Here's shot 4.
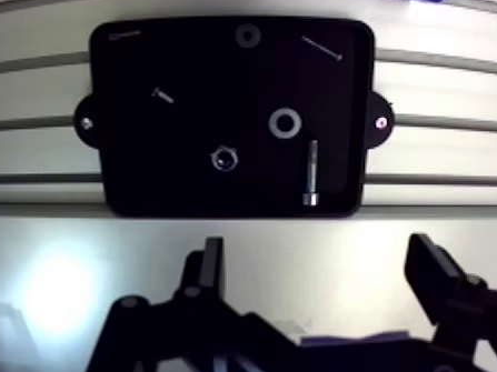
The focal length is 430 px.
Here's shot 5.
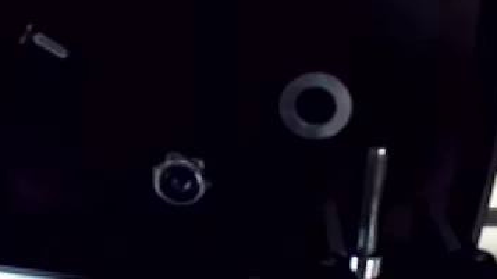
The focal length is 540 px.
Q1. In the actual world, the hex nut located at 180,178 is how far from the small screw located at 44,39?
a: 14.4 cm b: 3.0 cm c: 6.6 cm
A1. c

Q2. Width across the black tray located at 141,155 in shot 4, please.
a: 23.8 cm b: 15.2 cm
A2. b

